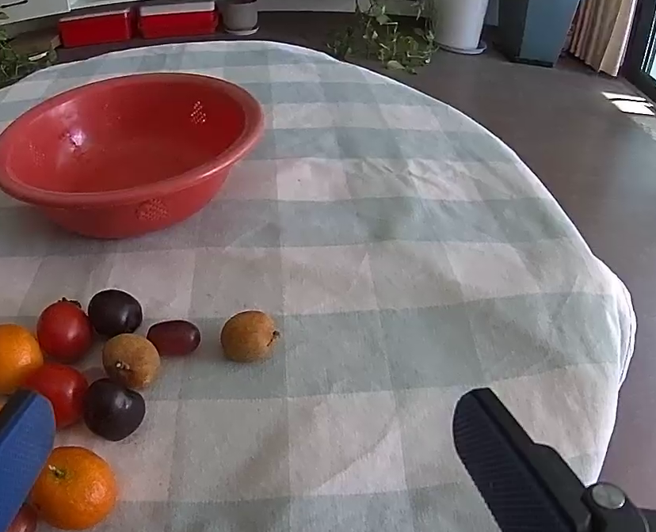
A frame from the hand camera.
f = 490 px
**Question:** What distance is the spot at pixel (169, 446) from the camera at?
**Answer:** About 8.0 in.

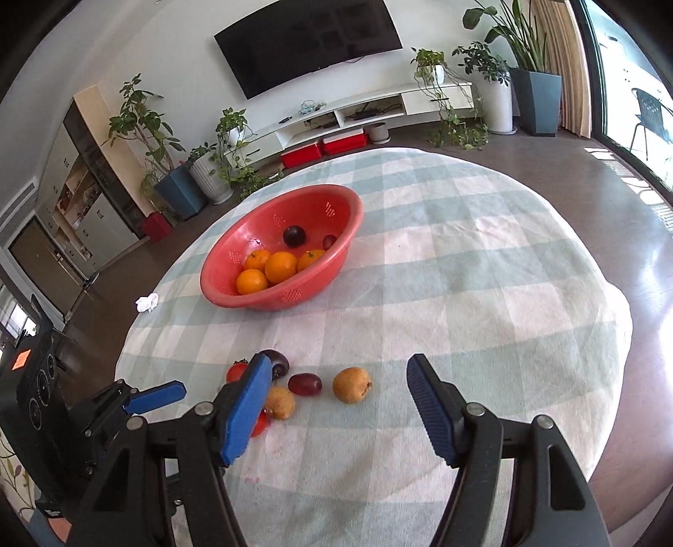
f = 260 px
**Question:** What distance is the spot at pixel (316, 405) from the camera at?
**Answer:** About 7.3 in.

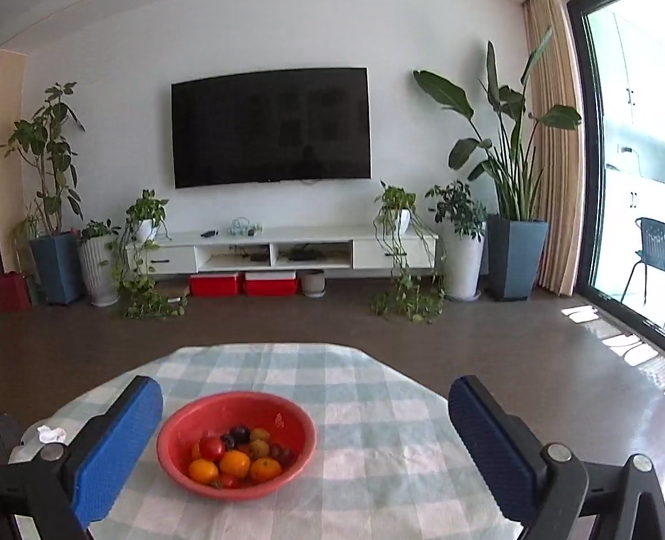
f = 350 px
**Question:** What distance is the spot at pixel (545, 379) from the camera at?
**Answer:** About 51.4 in.

